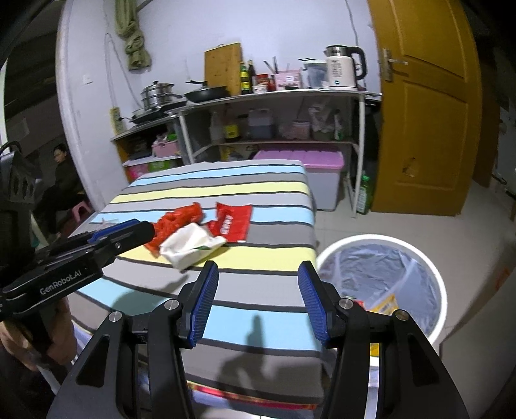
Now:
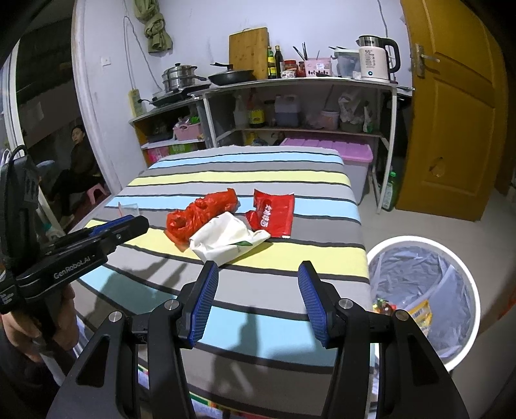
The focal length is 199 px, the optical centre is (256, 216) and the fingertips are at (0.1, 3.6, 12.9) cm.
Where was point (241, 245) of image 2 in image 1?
[201, 249]
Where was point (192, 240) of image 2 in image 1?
[162, 247]
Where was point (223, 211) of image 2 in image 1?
[189, 222]
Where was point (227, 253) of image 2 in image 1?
[190, 256]
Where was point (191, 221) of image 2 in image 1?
[162, 231]
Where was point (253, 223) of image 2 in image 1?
[214, 231]
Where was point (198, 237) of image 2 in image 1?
[167, 244]
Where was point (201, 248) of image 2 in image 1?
[168, 253]
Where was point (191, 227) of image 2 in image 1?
[162, 237]
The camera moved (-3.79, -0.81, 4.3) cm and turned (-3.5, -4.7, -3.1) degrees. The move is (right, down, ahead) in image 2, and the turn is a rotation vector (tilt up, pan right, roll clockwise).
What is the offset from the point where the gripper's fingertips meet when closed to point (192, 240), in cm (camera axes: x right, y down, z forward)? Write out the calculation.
Match in image 1: (162, 247)
Lens distortion: too large to triangulate
Depth ≈ 22.8 cm
Right of the camera ≈ -7.7 cm
Down from the camera ≈ 2.8 cm
Offset = (right, down, depth) − fingertips = (-7.7, 2.8, 22.8) − (0.1, 3.6, 12.9) = (-7.8, -0.8, 9.9) cm
Would closing now pinch that exact spot? no
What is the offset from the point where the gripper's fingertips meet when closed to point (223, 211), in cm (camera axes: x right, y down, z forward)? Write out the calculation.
Match in image 1: (189, 222)
Lens distortion: too large to triangulate
Depth ≈ 30.2 cm
Right of the camera = (x − centre x) × depth ÷ focal length = (223 − 256) × 30.2 ÷ 199 = -5.0 cm
Down from the camera = (y − centre y) × depth ÷ focal length = (211 − 216) × 30.2 ÷ 199 = -0.8 cm
Offset = (right, down, depth) − fingertips = (-5.0, -0.8, 30.2) − (0.1, 3.6, 12.9) = (-5.1, -4.4, 17.3) cm
Would closing now pinch that exact spot? no
